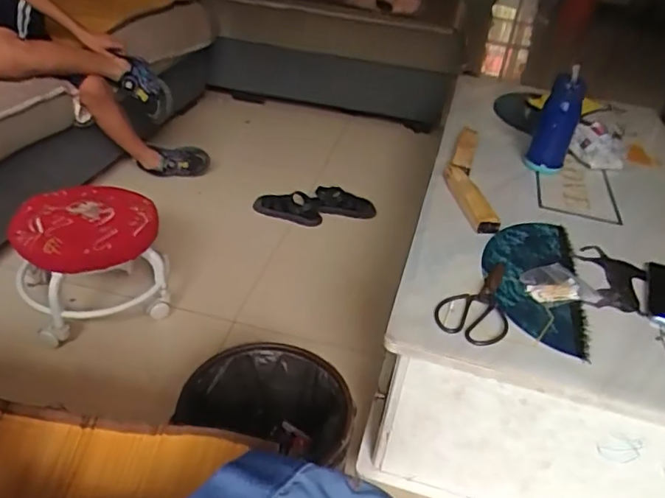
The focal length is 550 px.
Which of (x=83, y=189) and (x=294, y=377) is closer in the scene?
(x=294, y=377)

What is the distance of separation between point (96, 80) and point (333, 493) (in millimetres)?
1392

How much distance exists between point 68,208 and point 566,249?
39.77 inches

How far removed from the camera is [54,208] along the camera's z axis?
118.5cm

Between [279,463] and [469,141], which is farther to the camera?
[469,141]

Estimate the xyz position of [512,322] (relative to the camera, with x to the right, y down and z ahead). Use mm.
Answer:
(255, 104, 776)

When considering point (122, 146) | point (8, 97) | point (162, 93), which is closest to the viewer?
point (8, 97)

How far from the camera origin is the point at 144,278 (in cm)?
131.8

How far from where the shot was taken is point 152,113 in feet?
5.06

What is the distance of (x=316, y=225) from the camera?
5.573 ft

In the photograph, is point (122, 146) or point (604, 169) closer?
point (604, 169)

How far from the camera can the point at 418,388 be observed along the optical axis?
0.79m

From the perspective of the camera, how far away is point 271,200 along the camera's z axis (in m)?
1.70

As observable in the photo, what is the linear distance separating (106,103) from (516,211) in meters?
1.12

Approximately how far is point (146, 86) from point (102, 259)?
2.104 ft

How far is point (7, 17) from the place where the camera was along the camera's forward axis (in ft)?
4.75

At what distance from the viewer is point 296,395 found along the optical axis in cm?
87.2

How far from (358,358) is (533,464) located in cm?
58.3

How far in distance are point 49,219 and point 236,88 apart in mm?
1515

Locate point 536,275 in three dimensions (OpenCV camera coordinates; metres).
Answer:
(0.319, 0.041, 0.861)

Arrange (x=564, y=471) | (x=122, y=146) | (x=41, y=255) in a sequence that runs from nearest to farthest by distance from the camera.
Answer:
(x=564, y=471), (x=41, y=255), (x=122, y=146)

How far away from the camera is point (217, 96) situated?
234.4 centimetres

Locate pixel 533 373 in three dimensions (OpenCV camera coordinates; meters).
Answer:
(0.263, 0.164, 0.719)
